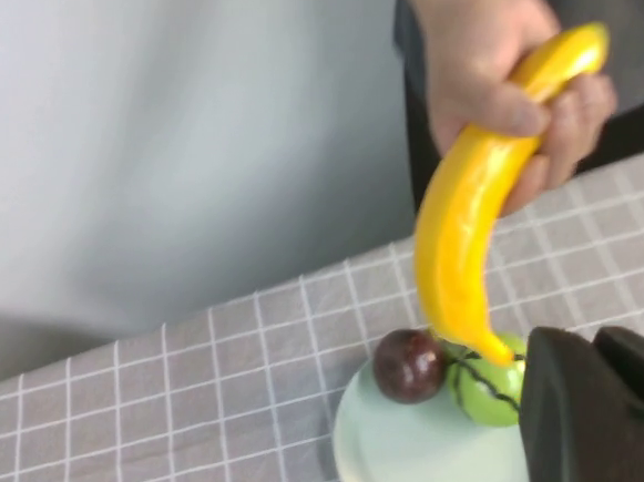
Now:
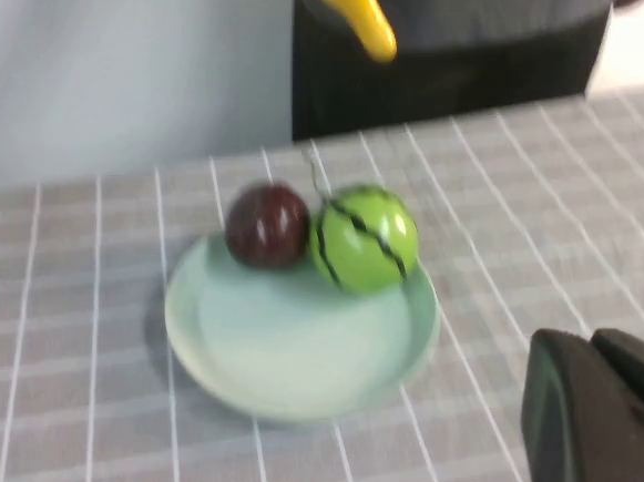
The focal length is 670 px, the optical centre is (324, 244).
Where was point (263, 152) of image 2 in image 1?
[389, 248]
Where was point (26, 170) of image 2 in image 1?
[174, 216]
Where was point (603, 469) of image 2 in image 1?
on the gripper
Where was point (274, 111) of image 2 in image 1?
[384, 123]
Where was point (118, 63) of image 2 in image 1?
[238, 121]
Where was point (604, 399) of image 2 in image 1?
on the gripper
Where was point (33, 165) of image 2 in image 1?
[179, 212]
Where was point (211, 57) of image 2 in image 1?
[320, 95]
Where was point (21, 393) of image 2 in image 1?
out of view
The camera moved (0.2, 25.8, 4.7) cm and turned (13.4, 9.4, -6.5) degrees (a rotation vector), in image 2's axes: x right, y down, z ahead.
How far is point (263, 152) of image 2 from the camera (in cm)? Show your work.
In image 1: (389, 248)
Lens distortion: small
Without the rotation = (389, 248) rotated by (-13.4, -9.4, 6.5) degrees = (269, 409)
Disparity in y = 409 - 152 = 257 px
Pixels from centre = 409 - 244 = 165 px
Depth = (focal length * move down - pixels from centre * move ahead) / disparity = (670 * 25.8 - 165 * 4.7) / 257 = (17286 - 775.5) / 257 = 16510.5 / 257 = 64.2 cm
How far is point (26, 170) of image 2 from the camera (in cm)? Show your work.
In image 1: (174, 216)
Lens distortion: small
Without the rotation = (174, 216) rotated by (-13.4, -9.4, 6.5) degrees = (45, 352)
Disparity in y = 352 - 170 = 182 px
Pixels from centre = 352 - 244 = 108 px
Depth = (focal length * move down - pixels from centre * move ahead) / disparity = (670 * 25.8 - 108 * 4.7) / 182 = (17286 - 507.6) / 182 = 16778.4 / 182 = 92.2 cm
